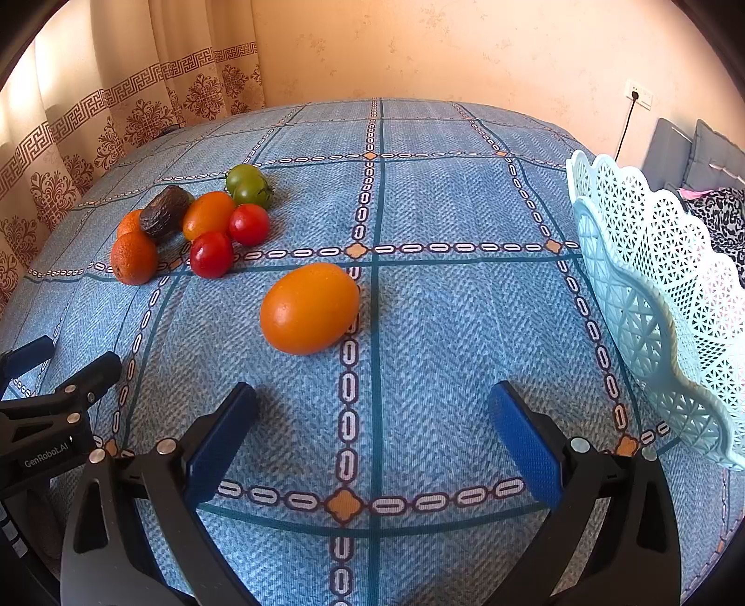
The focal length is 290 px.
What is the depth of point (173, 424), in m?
0.10
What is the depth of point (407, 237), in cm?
17.3
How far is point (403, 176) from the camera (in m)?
0.21
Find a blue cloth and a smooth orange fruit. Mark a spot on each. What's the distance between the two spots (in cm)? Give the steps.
Blue cloth: pixel (443, 207), depth ≈ 19.0 cm
Smooth orange fruit: pixel (311, 306), depth ≈ 11.1 cm
Offset across the image ≈ 10.2 cm
Depth offset = 19.0 - 11.1 = 7.9 cm
Straight-line distance = sqrt(offset across the image^2 + depth offset^2) = sqrt(10.2^2 + 7.9^2) = 12.9 cm
